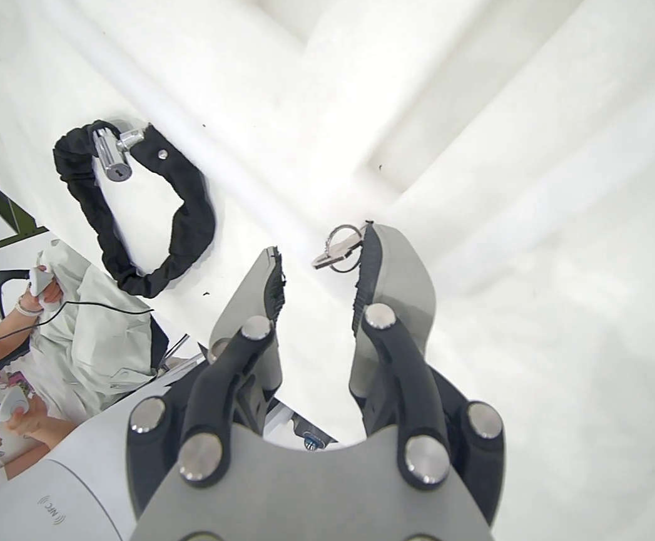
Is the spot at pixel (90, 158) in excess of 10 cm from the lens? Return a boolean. true
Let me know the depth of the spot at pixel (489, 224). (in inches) 4.7 in
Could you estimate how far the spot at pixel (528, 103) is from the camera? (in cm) 9.4 cm
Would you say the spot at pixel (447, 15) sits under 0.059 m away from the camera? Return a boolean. false
